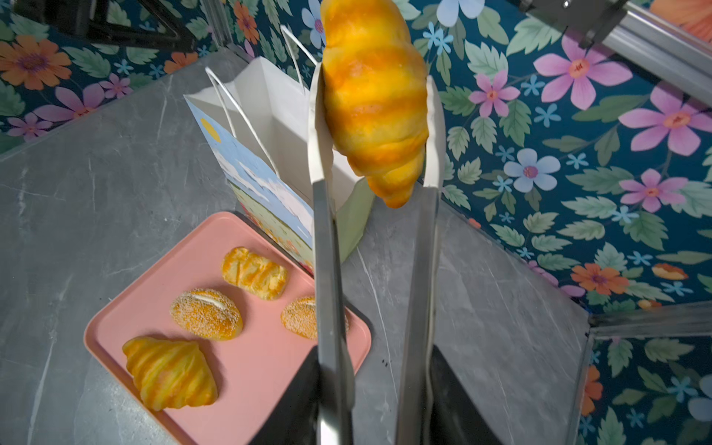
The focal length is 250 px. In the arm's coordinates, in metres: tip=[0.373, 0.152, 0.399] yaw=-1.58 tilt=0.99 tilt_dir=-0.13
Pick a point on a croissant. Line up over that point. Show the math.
Croissant: at (373, 95)
Where the gripper would land: (330, 362)
Offset right in the picture ≈ -0.005 m (measured parallel to the ground, though from here the point appears right of the landing spot)
Offset up in the picture ≈ 0.091 m
Picture right, in the arm's axes = (cos(yaw), sin(yaw)) = (cos(-1.58), sin(-1.58)) = (-0.009, -1.000)
Picture up, in the arm's axes = (-sin(yaw), cos(yaw)) = (1.000, -0.009)
Move = offset right × picture right + offset up × picture up = -0.005 × (-0.009, -1.000) + 0.091 × (1.000, -0.009) = (0.091, 0.004) m
Target = tip + move = (0.373, 0.152) + (0.091, 0.004) = (0.464, 0.156) m
Length of the move = √(0.091² + 0.004²) = 0.091 m
Lined up to begin with (within 0.02 m)? 0.091 ≥ 0.02, so no
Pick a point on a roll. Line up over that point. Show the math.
Roll: at (206, 313)
Where the gripper would land: (330, 362)
Offset right in the picture ≈ -0.194 m
Offset up in the picture ≈ 0.061 m
Picture right, in the arm's axes = (cos(yaw), sin(yaw)) = (cos(-1.58), sin(-1.58)) = (-0.009, -1.000)
Picture up, in the arm's axes = (-sin(yaw), cos(yaw)) = (1.000, -0.009)
Move = offset right × picture right + offset up × picture up = -0.194 × (-0.009, -1.000) + 0.061 × (1.000, -0.009) = (0.063, 0.193) m
Target = tip + move = (0.373, 0.152) + (0.063, 0.193) = (0.436, 0.345) m
Length of the move = √(0.063² + 0.193²) = 0.203 m
Lined up to begin with (within 0.02 m)? 0.203 ≥ 0.02, so no
